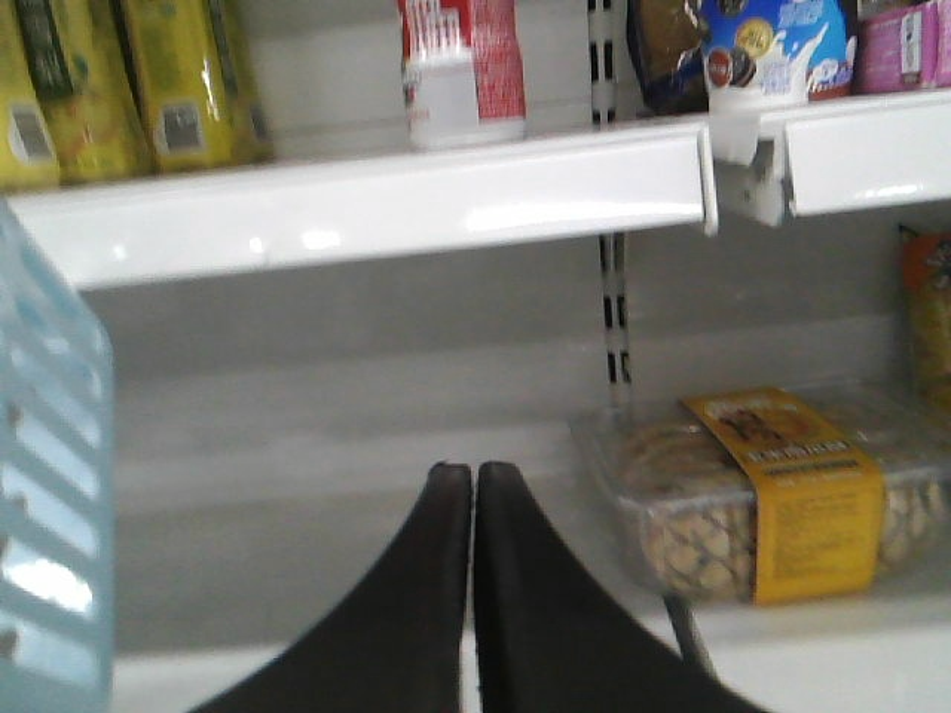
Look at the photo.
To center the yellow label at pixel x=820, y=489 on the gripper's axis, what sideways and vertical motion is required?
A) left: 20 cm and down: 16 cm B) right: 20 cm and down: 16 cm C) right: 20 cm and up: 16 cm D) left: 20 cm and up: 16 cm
B
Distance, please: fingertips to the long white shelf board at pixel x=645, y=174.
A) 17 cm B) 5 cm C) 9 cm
A
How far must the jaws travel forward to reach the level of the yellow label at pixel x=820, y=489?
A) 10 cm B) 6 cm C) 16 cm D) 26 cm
D
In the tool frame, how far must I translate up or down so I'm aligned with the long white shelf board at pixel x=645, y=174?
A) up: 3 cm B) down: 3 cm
A
